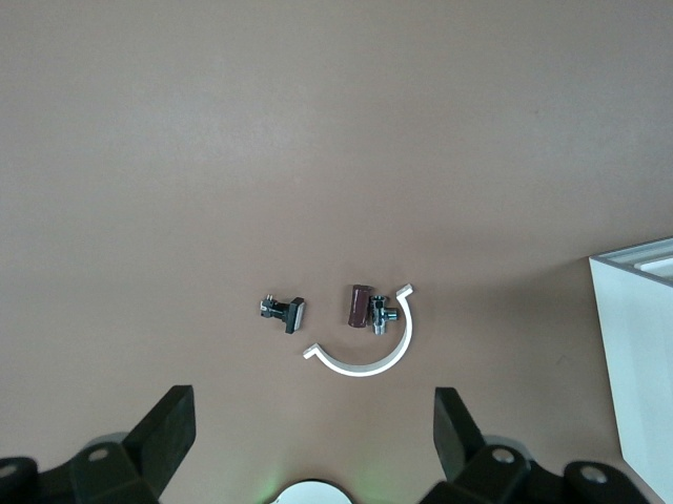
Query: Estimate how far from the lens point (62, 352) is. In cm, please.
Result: The estimated depth of point (62, 352) from the camera is 67.7 centimetres.
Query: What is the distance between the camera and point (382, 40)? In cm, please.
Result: Point (382, 40) is at a depth of 56.3 centimetres.
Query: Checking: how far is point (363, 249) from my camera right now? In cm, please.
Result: Point (363, 249) sits 62.2 centimetres from the camera.
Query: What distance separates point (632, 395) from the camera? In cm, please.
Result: Point (632, 395) appears at a camera distance of 58.1 centimetres.
